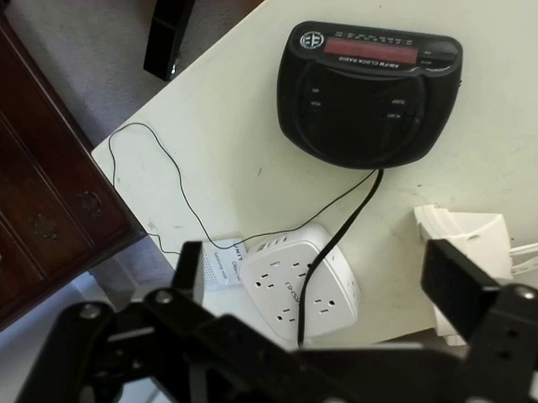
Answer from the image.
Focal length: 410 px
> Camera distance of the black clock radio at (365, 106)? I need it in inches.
Approximately 12.3 inches.
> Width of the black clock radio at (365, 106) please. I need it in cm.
Approximately 13.4 centimeters.
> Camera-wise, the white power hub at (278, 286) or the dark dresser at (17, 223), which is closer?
It's the white power hub.
